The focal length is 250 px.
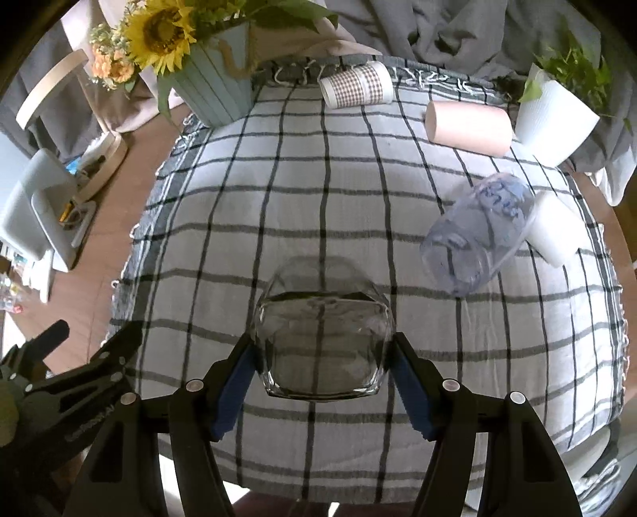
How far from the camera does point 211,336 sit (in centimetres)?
19.5

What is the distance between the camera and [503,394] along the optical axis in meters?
0.153

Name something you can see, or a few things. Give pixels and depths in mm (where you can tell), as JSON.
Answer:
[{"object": "checked paper cup", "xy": [356, 86], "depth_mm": 261}, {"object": "white planter", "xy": [555, 115]}, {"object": "clear plastic jar", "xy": [478, 235]}, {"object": "checked cloth", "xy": [279, 199], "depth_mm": 242}, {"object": "pink cup", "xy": [470, 127], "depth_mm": 217}, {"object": "clear glass cup", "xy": [323, 338]}]

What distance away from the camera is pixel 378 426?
6.25 inches

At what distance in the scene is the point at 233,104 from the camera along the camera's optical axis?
0.289 metres

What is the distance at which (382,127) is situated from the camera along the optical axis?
28.0 centimetres

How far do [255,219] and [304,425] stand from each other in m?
0.193

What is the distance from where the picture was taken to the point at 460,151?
0.258 m

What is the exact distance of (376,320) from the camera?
10.2 cm

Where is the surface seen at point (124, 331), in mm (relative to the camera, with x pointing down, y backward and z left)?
(37, -114, 124)

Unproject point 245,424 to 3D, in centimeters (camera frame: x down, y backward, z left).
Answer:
(12.3, -16.5, 6.2)

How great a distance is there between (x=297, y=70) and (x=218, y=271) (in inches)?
15.19

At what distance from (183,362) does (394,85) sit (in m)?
0.504

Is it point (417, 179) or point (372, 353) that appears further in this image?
point (417, 179)

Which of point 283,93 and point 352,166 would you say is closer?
point 352,166

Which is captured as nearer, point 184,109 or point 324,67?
point 324,67

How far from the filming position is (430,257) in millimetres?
182

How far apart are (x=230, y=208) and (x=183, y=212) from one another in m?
0.065
